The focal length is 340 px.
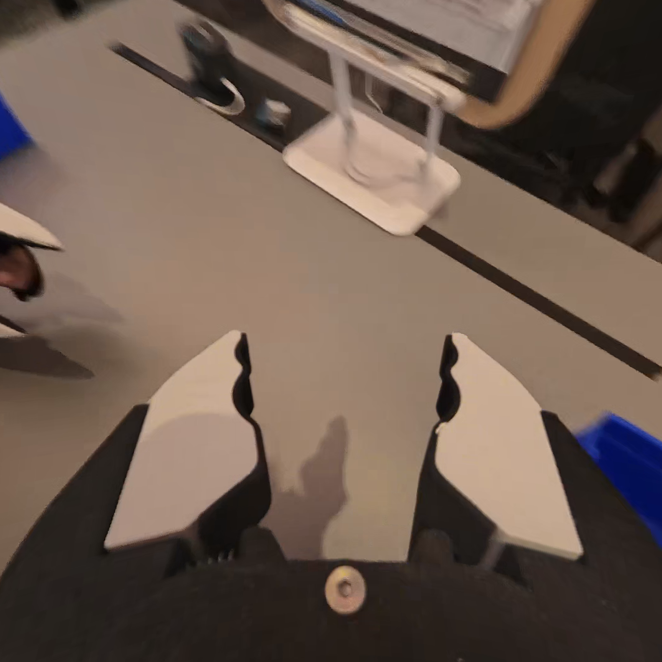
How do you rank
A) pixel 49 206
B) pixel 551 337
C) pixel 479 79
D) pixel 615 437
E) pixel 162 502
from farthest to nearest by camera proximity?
pixel 49 206 > pixel 551 337 > pixel 479 79 > pixel 615 437 > pixel 162 502

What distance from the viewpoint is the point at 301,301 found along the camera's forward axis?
1.366 ft

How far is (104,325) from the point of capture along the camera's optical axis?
0.398m

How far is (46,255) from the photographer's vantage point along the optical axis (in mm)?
441

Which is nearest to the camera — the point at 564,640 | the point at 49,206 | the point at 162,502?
the point at 564,640

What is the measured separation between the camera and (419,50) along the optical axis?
13.27 inches

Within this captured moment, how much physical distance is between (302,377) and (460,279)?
24.1 cm

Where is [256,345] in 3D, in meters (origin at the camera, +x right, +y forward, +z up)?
(-0.084, 0.389, -0.019)

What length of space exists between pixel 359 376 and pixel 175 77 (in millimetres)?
595

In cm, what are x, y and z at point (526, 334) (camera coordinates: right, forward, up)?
(23.9, 39.9, -0.7)

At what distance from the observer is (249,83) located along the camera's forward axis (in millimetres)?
604

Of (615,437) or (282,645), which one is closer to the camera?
(282,645)

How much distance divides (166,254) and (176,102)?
0.296 m

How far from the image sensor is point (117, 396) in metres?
0.360

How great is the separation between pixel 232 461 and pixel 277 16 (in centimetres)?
51.5

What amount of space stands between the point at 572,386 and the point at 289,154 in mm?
492

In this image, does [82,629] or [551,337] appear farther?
[551,337]

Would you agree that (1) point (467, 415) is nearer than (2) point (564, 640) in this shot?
No

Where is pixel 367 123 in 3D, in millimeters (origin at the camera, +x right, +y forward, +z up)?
(60, 561, 326)

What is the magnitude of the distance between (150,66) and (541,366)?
76.5cm

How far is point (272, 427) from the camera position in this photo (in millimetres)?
347

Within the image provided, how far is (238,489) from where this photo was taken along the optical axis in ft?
0.216

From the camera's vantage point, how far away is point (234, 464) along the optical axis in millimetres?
71
